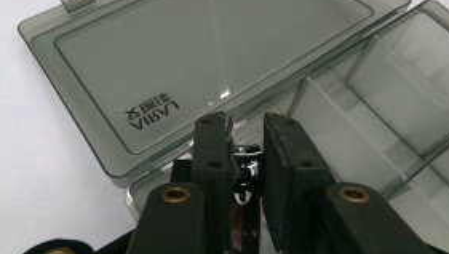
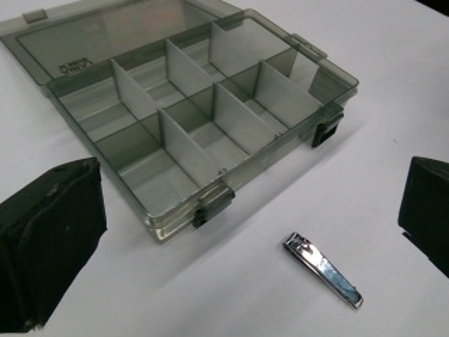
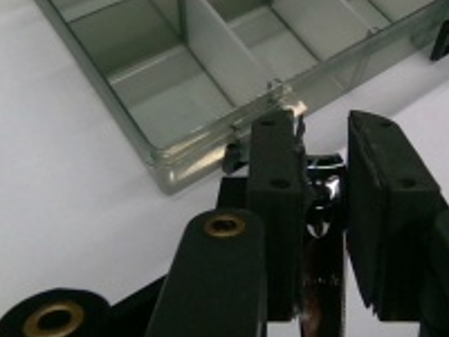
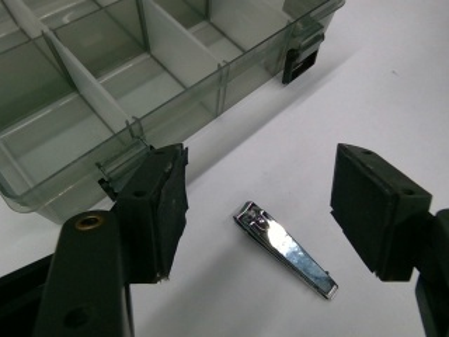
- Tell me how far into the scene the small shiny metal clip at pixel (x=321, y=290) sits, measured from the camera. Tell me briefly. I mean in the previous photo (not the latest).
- Somewhere near 9.6 cm.
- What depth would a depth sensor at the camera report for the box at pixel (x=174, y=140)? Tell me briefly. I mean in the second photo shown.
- 21.0 cm from the camera.
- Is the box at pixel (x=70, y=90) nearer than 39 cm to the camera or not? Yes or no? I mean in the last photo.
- yes
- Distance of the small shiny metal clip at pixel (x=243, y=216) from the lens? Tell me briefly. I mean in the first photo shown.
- It's roughly 9.5 cm from the lens.
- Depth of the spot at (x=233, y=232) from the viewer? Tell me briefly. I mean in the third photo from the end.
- The spot at (x=233, y=232) sits about 20.2 cm away.
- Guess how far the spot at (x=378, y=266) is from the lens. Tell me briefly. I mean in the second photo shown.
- Estimated at 19.9 cm.
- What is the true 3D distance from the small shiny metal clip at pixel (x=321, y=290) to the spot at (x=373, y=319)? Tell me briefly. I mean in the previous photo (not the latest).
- Estimated: 9.4 cm.
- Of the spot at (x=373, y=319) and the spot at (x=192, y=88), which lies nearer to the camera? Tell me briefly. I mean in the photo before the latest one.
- That's the spot at (x=373, y=319).
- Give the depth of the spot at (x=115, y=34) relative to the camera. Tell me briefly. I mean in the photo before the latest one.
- 20.0 cm or so.
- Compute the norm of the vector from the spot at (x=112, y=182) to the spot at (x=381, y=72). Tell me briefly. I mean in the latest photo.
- It's about 18.4 cm.
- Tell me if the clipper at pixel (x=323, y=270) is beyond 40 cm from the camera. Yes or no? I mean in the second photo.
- no
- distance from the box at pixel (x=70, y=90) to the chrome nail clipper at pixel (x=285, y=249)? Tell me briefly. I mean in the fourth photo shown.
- I'd say 14.1 cm.
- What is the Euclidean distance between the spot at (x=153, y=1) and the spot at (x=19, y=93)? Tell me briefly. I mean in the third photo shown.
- Looks like 7.1 cm.
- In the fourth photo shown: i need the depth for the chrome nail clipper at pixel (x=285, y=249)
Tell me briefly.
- I'd say 13.9 cm.
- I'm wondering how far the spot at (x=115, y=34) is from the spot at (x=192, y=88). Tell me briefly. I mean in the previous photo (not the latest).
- I get 3.9 cm.
